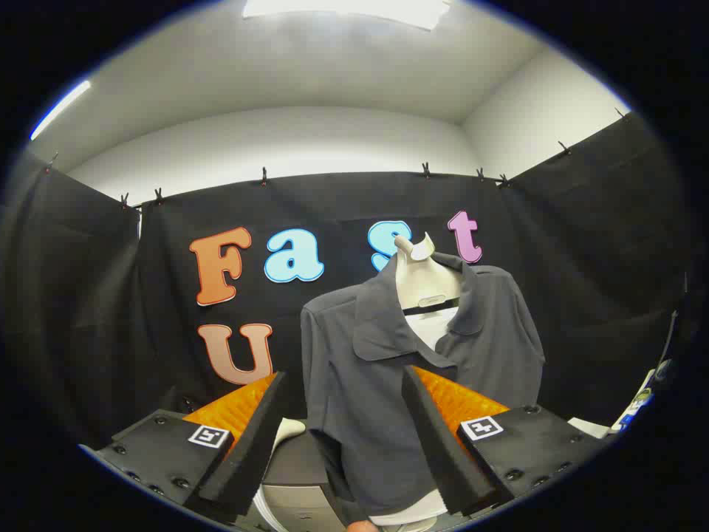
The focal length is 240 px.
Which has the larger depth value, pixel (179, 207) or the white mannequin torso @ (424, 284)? pixel (179, 207)
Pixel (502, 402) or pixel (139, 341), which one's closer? pixel (502, 402)
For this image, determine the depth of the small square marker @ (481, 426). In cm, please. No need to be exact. 6 centimeters
